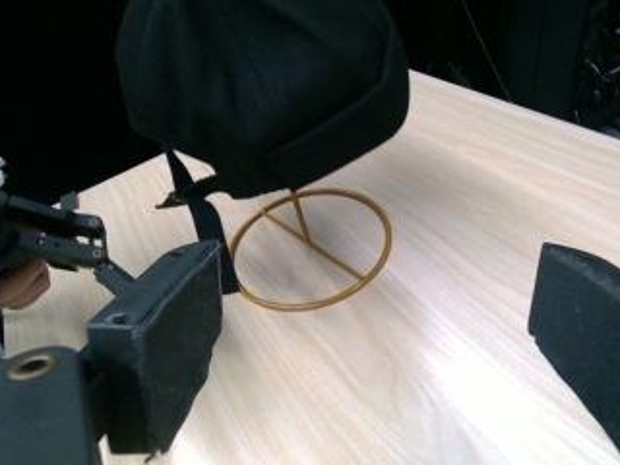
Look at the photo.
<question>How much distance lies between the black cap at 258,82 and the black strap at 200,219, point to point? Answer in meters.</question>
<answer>0.112 meters</answer>
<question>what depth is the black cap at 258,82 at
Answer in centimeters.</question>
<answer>22.1 centimeters</answer>
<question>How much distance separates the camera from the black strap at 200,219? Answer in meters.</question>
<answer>0.295 meters</answer>
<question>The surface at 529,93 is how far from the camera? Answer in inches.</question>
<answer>53.8 inches</answer>
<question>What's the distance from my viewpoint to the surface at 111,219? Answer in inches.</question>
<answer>20.2 inches</answer>
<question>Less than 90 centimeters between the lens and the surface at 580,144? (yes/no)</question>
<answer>yes</answer>
